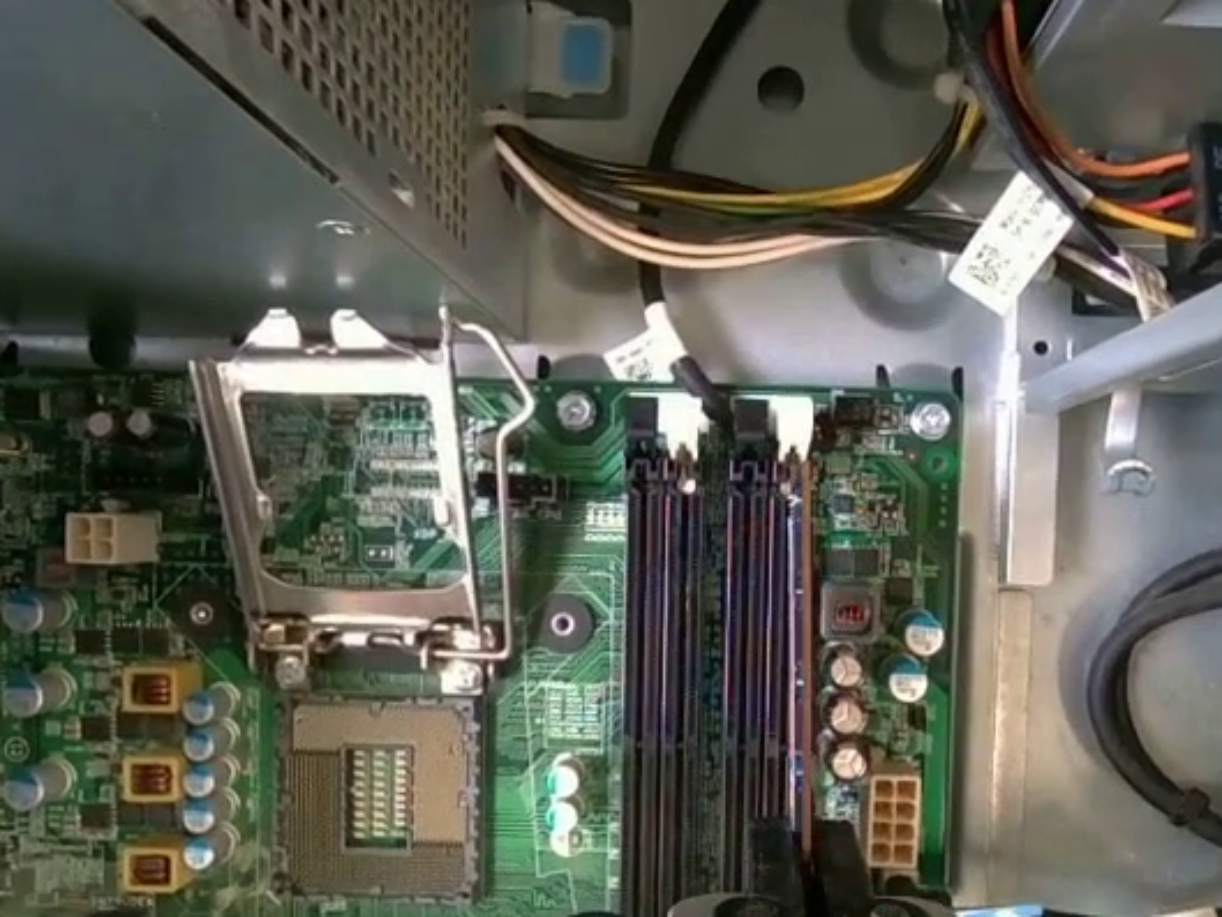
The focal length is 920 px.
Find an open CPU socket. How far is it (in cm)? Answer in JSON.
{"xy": [379, 798], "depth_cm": 18.9}
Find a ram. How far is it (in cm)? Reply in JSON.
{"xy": [807, 671], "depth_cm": 17.7}
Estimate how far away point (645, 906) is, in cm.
18.5
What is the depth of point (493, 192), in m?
0.170
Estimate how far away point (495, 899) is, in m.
0.191
